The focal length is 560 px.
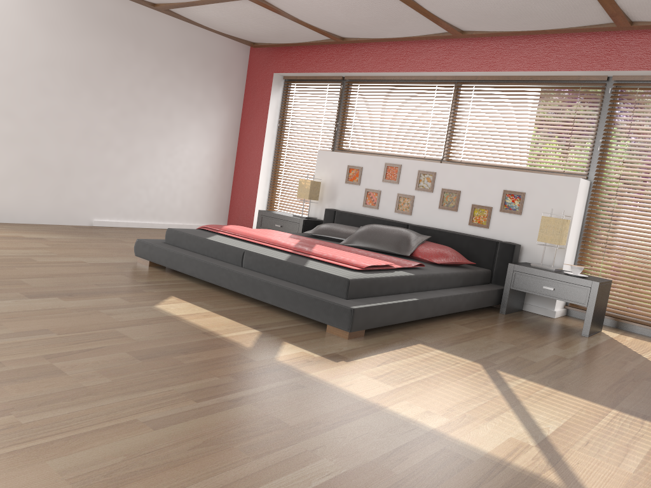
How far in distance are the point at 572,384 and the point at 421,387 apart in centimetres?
96

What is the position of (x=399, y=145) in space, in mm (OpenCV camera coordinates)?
(803, -1065, 6110)

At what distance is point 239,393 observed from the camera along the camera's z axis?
2.19 m

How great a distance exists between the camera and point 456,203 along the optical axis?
5.38 meters

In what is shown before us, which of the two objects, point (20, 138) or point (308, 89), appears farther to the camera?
point (308, 89)

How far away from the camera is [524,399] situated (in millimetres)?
2612

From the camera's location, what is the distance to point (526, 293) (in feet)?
16.3

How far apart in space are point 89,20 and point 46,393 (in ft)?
16.1

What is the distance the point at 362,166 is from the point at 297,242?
2006 mm

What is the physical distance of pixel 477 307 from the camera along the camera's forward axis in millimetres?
4428

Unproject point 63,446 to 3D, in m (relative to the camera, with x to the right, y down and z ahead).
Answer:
(-0.75, 0.58, 1.61)

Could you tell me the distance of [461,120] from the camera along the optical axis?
573 cm

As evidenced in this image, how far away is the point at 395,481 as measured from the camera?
5.57 ft

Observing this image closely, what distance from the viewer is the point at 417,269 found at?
13.9ft

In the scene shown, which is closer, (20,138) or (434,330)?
(434,330)

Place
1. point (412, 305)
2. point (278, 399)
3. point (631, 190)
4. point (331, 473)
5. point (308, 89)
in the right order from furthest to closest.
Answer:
point (308, 89) → point (631, 190) → point (412, 305) → point (278, 399) → point (331, 473)

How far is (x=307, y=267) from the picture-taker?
11.6 ft

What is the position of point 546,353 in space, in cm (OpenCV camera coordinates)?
(139, 69, 354)

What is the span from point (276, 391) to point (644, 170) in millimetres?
3882

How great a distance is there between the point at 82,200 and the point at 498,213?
4.26 meters

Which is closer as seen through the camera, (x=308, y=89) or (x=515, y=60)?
(x=515, y=60)

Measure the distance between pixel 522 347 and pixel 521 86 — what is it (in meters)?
2.85

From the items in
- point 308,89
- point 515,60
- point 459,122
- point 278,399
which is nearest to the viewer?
point 278,399
